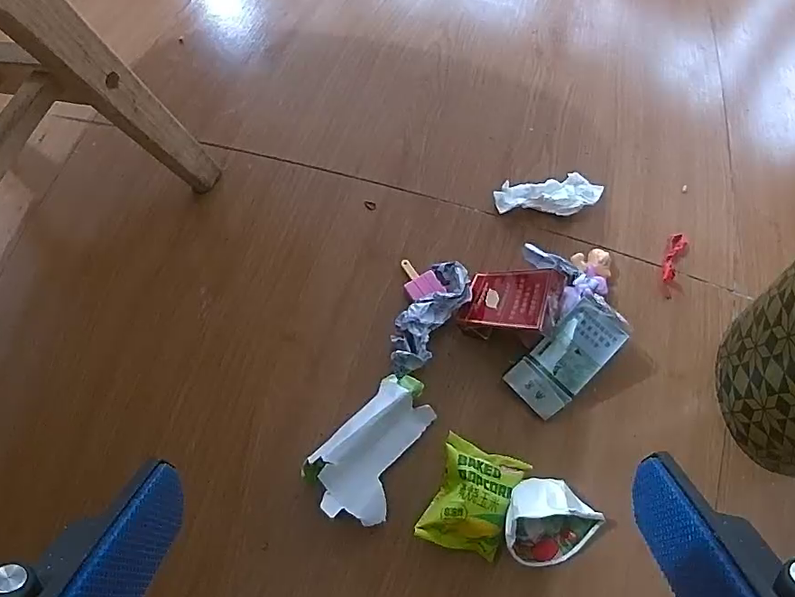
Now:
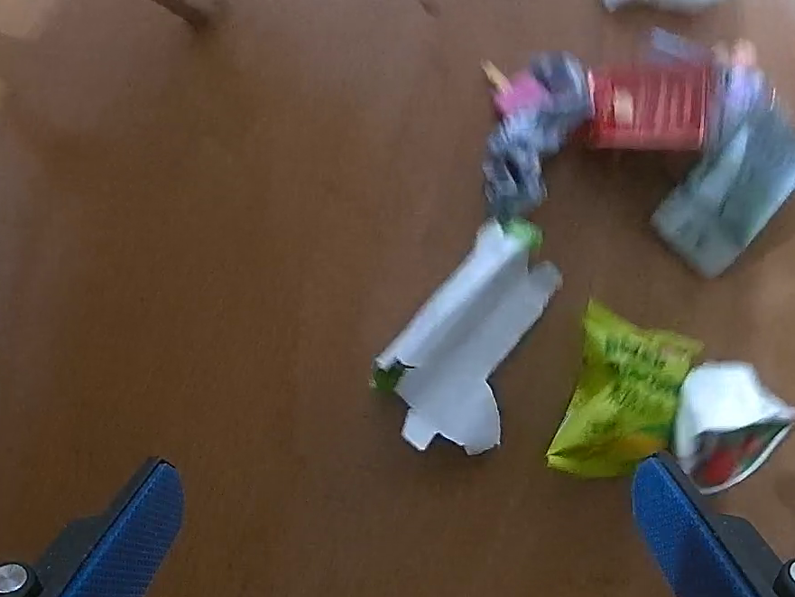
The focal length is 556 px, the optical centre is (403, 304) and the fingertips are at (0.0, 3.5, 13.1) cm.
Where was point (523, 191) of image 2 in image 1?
[415, 355]
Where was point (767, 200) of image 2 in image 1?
[590, 367]
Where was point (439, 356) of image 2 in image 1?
[348, 458]
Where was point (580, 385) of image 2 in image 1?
[443, 485]
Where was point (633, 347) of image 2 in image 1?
[478, 463]
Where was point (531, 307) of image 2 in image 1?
[412, 432]
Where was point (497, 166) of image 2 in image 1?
[400, 336]
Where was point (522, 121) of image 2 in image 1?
[420, 306]
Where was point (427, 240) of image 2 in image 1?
[349, 383]
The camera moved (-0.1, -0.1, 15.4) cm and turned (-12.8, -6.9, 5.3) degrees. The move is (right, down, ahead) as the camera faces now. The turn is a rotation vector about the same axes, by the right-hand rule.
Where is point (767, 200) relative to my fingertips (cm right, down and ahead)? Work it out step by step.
Match in image 1: (590, 367)
Lens distortion: too large to triangulate
Estimated depth: about 26.3 cm
Right of the camera: about 20.7 cm
Down from the camera: about -5.9 cm
Offset = (right, down, depth) - fingertips = (20.7, -5.9, 26.3) - (0.0, 3.5, 13.1) = (20.7, -9.4, 13.2) cm
Between the fingers? no
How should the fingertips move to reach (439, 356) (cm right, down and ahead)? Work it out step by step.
Match in image 1: (348, 458)
Lens distortion: too large to triangulate
Estimated depth: about 28.4 cm
Right of the camera = (x - centre x) * depth / focal length = (439 - 403) * 28.4 / 556 = 1.8 cm
Down from the camera = (y - centre y) * depth / focal length = (356 - 304) * 28.4 / 556 = 2.7 cm
Offset = (right, down, depth) - fingertips = (1.8, 2.7, 28.4) - (0.0, 3.5, 13.1) = (1.8, -0.8, 15.3) cm
Between the fingers? no
